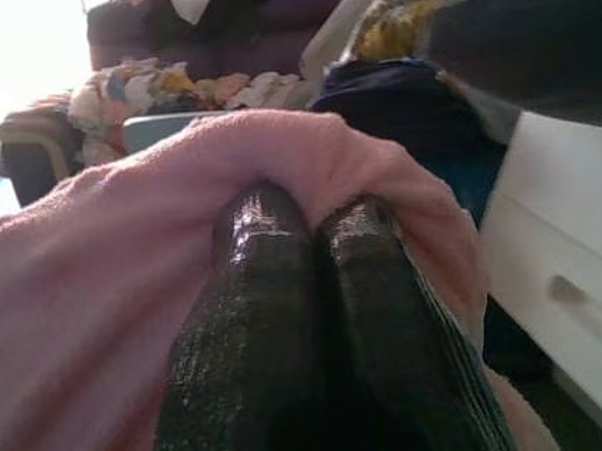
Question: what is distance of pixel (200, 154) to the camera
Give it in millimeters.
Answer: Depth: 104 millimeters.

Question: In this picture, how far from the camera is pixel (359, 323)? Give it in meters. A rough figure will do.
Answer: Looks like 0.06 meters.

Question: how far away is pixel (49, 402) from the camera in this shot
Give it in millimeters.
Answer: The depth is 83 millimeters.

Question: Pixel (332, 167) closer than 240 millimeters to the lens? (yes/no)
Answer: Yes.

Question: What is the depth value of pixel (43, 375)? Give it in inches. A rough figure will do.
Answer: I'd estimate 3 inches.

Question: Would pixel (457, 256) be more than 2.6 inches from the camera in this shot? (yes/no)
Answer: Yes.

